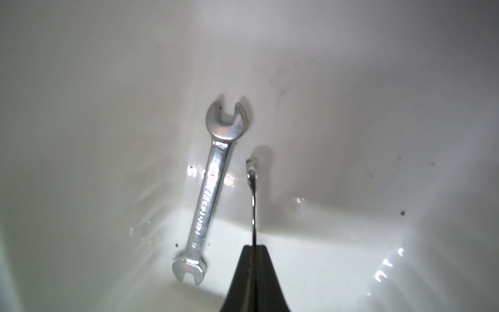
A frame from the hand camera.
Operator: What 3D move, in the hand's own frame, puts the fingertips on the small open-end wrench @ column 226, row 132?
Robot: left: 13 mm; up: 58 mm; forward: 20 mm
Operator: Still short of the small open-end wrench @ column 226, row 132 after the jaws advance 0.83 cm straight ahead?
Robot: yep
